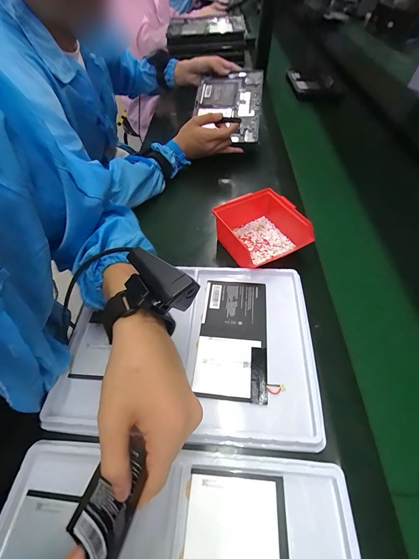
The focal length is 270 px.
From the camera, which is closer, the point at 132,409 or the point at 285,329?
the point at 132,409

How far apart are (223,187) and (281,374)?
48.5 centimetres

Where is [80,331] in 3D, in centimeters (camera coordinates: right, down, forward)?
(-18.2, 7.4, 38.4)

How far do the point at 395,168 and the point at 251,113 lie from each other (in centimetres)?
47.9

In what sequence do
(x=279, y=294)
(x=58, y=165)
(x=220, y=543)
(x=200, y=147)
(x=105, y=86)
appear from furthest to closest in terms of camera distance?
(x=105, y=86) > (x=200, y=147) > (x=279, y=294) > (x=220, y=543) > (x=58, y=165)

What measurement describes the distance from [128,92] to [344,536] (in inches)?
42.46

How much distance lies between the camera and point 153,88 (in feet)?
2.72

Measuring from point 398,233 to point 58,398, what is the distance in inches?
47.02

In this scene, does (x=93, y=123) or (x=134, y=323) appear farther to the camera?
(x=93, y=123)

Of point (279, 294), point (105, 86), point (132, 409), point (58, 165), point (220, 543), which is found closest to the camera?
point (132, 409)

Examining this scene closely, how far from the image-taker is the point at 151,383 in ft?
0.69

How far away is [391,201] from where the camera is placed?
0.91 metres

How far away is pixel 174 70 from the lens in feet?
2.60

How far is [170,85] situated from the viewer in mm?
806

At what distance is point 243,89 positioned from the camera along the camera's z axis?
71.6 cm

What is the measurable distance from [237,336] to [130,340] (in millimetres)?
176

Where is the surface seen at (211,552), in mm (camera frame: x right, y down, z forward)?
(2, 282, 282)

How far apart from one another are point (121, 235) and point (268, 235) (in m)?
0.28

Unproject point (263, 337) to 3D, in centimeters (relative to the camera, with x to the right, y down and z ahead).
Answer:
(7.2, 7.7, 36.4)

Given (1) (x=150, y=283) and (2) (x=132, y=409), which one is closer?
(2) (x=132, y=409)

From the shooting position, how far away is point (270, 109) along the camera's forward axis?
2.742ft

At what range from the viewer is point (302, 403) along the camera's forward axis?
0.31m

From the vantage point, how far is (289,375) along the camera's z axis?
13.09 inches
